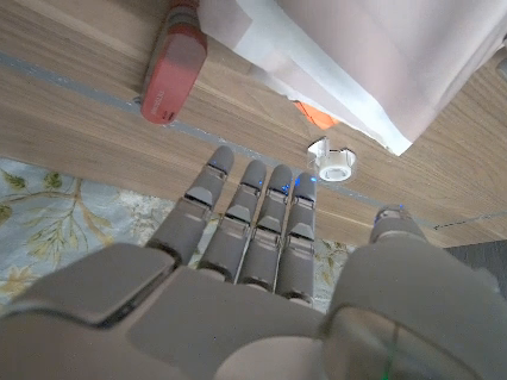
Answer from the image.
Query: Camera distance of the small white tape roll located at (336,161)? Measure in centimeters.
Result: 33.8cm
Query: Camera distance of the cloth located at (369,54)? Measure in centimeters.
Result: 16.2cm
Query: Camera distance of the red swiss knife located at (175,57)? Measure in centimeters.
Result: 19.0cm
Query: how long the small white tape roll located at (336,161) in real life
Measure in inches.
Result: 2.5in
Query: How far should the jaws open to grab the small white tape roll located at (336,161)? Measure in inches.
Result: 1.6in
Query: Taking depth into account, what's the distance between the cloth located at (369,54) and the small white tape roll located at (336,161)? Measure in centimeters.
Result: 17.8cm
